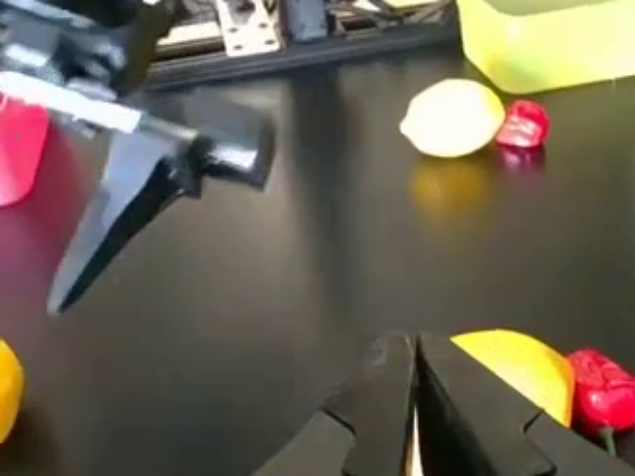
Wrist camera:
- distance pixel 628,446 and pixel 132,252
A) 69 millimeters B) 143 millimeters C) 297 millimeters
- C) 297 millimeters
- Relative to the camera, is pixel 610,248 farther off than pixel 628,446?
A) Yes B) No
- A) Yes
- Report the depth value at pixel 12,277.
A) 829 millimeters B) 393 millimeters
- B) 393 millimeters
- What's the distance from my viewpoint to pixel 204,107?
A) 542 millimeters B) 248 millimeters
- B) 248 millimeters
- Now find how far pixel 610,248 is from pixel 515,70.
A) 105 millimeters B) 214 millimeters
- B) 214 millimeters
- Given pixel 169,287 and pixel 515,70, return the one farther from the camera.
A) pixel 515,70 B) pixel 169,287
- A) pixel 515,70
